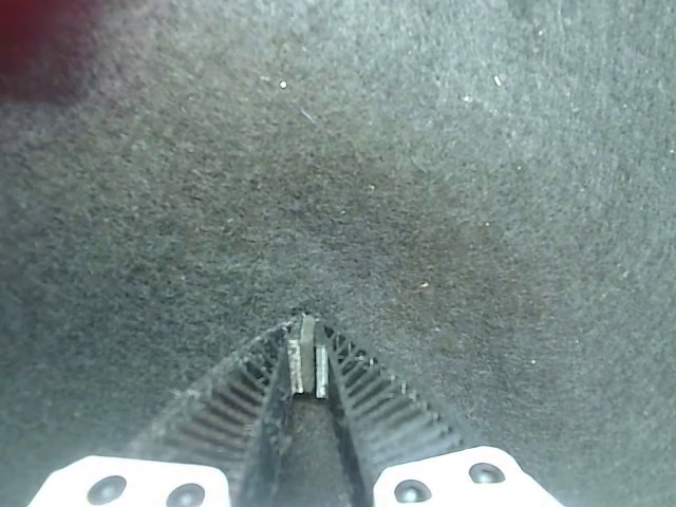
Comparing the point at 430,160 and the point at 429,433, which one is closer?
the point at 429,433

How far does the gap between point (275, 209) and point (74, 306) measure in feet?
0.203

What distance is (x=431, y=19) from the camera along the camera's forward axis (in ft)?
0.403

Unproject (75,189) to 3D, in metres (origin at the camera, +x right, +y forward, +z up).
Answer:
(-0.069, 0.129, 0.015)

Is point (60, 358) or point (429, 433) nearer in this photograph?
point (429, 433)

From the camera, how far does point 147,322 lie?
13.6cm

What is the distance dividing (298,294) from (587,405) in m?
0.096

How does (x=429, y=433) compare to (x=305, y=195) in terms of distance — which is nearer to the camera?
(x=429, y=433)

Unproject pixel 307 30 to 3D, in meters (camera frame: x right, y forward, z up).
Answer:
(-0.007, 0.125, 0.056)

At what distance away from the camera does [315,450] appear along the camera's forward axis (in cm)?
14.1

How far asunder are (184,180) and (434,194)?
2.86 inches

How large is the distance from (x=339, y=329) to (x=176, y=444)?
0.053 meters

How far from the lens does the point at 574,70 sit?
0.129 m

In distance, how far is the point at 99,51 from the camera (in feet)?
0.379

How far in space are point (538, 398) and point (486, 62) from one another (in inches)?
4.21

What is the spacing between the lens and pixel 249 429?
9.5 cm

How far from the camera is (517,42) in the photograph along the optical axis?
0.127m

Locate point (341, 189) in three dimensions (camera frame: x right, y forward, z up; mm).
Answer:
(3, 140, 17)

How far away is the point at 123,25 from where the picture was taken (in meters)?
0.114

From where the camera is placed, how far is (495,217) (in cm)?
14.8
